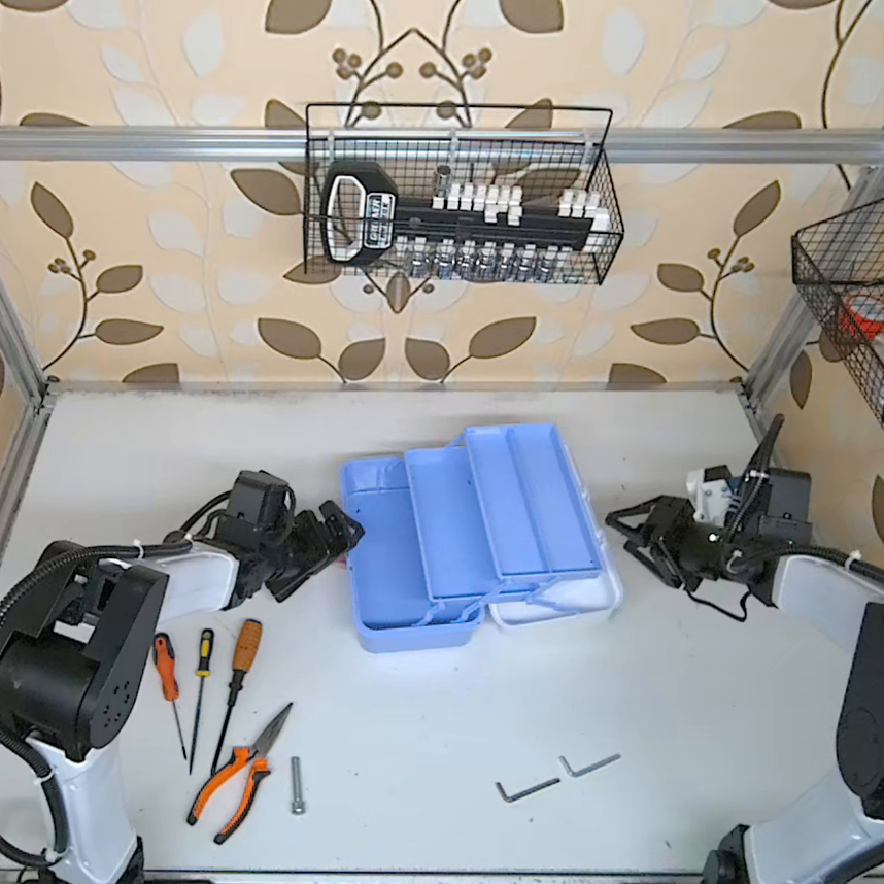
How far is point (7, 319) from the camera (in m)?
1.146
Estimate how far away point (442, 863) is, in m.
0.789
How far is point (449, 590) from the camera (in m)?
0.897
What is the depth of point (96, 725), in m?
0.503
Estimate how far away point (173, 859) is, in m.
0.814
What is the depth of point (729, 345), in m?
1.208
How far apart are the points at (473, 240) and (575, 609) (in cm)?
45.1
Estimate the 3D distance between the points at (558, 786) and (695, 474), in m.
0.399
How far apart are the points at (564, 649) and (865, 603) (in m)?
0.429
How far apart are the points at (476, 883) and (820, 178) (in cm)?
96.0
